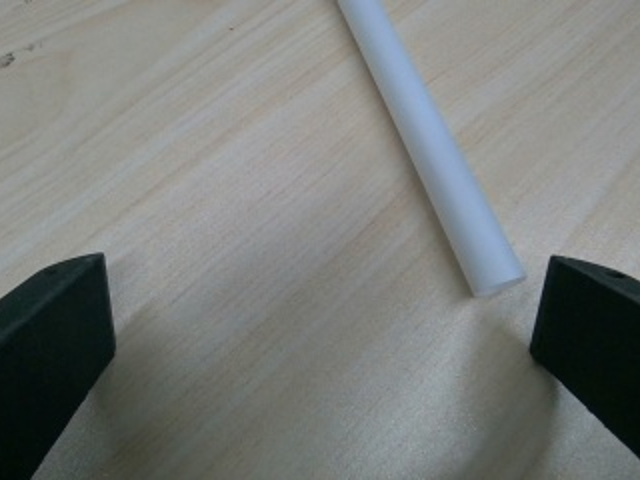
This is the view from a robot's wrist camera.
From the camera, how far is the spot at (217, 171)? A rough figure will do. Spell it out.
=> One hundred twenty millimetres
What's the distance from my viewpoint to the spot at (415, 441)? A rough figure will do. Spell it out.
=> Ninety-four millimetres
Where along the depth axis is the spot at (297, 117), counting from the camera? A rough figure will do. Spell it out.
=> One hundred thirty-one millimetres
